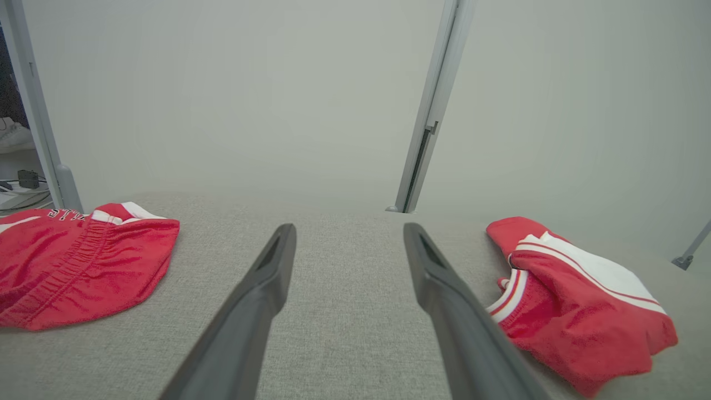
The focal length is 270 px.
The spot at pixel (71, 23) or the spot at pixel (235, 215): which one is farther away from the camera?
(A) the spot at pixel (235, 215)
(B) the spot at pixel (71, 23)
(B) the spot at pixel (71, 23)
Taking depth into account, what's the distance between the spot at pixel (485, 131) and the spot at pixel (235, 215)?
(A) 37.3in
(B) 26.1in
(B) 26.1in
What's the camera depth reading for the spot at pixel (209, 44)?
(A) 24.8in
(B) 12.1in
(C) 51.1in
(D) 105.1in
(A) 24.8in
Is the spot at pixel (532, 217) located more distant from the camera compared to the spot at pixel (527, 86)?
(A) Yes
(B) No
(A) Yes
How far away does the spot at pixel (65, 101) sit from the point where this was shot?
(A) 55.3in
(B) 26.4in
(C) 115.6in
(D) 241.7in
(B) 26.4in
